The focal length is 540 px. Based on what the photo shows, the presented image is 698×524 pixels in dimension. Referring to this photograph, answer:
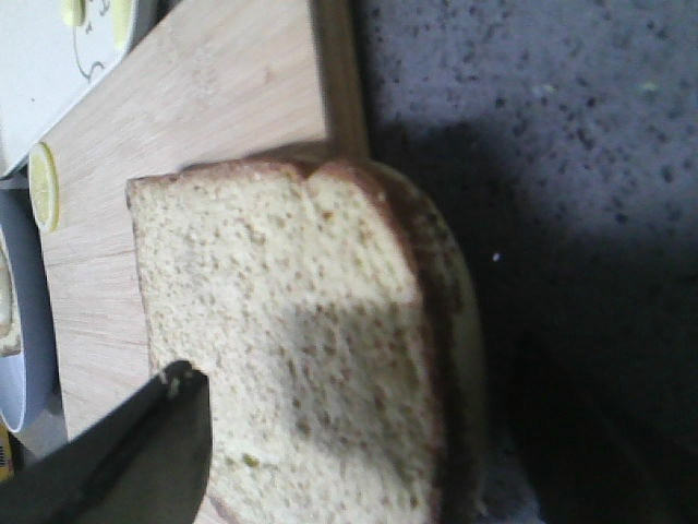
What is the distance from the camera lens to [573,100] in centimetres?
11.5

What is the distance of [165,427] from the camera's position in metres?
0.09

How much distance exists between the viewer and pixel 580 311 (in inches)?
4.62

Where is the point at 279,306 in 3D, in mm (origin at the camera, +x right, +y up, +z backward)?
(-17, -15, -140)

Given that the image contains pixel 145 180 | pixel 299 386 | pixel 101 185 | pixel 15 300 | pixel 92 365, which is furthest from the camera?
pixel 15 300

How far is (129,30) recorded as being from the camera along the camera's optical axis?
0.25 m

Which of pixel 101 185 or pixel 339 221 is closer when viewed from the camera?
pixel 339 221

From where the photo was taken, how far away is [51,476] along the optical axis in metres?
0.07

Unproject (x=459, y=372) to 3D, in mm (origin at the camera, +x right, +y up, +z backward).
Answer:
(23, -25, -108)

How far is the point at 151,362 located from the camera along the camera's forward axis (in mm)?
210

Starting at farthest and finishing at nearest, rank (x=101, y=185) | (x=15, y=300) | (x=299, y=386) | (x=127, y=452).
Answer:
(x=15, y=300), (x=101, y=185), (x=299, y=386), (x=127, y=452)

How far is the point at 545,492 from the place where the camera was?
99 mm

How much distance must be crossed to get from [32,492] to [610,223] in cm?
11.0

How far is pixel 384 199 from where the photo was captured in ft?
0.36

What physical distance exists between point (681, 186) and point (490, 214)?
0.04 meters

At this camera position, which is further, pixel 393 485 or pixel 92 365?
pixel 92 365

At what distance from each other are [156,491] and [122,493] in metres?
0.01

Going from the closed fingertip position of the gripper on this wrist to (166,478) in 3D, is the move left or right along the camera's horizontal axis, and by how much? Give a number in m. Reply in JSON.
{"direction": "left", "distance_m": 0.034}

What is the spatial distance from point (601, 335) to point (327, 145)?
82 millimetres

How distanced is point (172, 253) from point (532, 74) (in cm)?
12.6

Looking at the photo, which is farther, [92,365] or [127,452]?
[92,365]

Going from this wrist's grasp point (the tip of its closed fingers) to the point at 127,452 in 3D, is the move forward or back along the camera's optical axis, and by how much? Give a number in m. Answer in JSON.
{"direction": "back", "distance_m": 0.036}

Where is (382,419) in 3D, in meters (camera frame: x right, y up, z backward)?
(0.008, -0.037, -0.117)

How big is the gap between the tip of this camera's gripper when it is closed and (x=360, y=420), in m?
0.009

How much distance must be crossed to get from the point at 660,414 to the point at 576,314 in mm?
24

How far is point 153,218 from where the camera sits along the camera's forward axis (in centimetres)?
19.3

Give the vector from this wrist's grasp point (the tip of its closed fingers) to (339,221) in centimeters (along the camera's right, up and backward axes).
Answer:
(-0.4, 3.8, -0.3)
